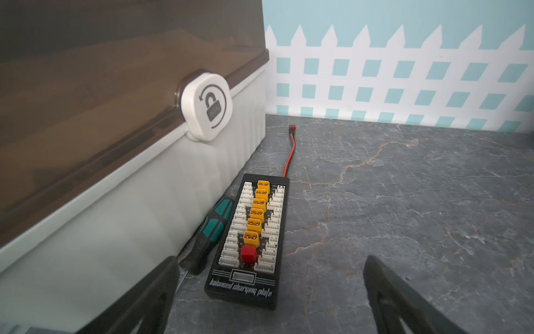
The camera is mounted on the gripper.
Input: how wide the connector board is? (Unit: centimeters)
Output: A grasp on the connector board requires a jaw opening of about 6.5 cm.
